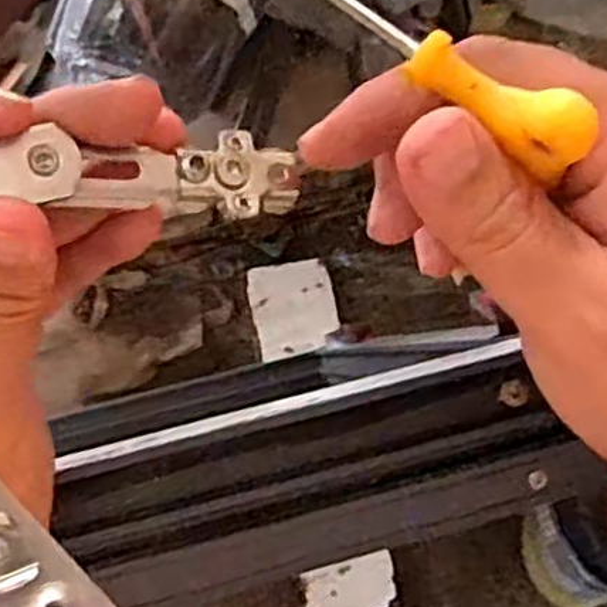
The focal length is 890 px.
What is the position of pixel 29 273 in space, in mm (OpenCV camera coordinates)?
(-67, -8, 213)

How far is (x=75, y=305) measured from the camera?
2.860ft

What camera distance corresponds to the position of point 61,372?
0.86m

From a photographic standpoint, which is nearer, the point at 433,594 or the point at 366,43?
the point at 366,43

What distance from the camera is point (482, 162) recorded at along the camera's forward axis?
0.21 meters

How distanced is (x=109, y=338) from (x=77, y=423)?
0.09m

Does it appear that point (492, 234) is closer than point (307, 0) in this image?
Yes

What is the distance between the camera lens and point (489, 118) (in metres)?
0.21

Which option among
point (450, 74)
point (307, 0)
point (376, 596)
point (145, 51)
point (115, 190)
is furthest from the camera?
point (376, 596)

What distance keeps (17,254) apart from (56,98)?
4.2cm

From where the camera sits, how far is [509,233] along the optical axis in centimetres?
21.0

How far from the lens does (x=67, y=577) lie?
197 millimetres

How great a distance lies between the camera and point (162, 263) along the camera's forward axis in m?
0.91

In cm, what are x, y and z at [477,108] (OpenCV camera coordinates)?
(4.1, -4.6, 21.1)

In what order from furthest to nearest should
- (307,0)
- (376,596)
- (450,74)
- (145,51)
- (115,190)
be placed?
1. (376,596)
2. (307,0)
3. (145,51)
4. (115,190)
5. (450,74)

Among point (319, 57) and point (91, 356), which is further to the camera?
point (91, 356)

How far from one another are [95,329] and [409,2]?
43.9 centimetres

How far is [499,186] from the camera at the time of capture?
20.9 cm

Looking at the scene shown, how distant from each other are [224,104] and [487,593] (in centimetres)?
51.7

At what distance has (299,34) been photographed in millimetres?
709

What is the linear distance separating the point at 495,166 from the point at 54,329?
0.70 meters

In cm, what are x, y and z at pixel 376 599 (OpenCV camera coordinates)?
(6.5, 26.8, 83.7)
